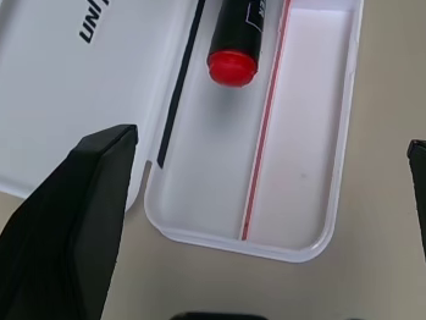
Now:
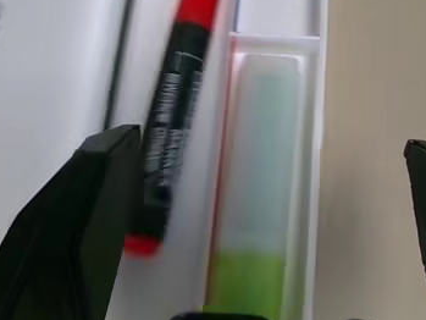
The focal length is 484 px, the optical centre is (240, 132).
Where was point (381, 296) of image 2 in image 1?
[397, 189]
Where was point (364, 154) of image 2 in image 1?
[389, 84]
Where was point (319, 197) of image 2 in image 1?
[350, 114]
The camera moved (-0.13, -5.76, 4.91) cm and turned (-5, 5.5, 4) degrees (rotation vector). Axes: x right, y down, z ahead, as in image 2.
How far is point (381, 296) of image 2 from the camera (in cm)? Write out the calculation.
Same point in image 1: (397, 189)
Lens distortion: small
Corrected for the turn = (397, 189) rotated by (5, -5.5, -4) degrees = (348, 136)
Shift in y = 136 - 296 = -160 px
Pixels from centre = 136 - 132 = 4 px
Depth = (focal length · move down - pixels from centre · move ahead) / shift = (484 · (-5.76) - 4 · 4.91) / (-160) = (-2787.84 - 19.64) / (-160) = -2807.48 / (-160) = 17.5 cm
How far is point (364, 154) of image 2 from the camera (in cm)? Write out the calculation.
Same point in image 1: (389, 84)
Lens distortion: small
Corrected for the turn = (389, 84) rotated by (5, -5.5, -4) degrees = (336, 34)
Shift in y = 34 - 154 = -120 px
Pixels from centre = 34 - 132 = -98 px
Depth = (focal length · move down - pixels from centre · move ahead) / shift = (484 · (-5.76) - (-98) · 4.91) / (-120) = (-2787.84 - (-481.18)) / (-120) = -2306.66 / (-120) = 19.2 cm
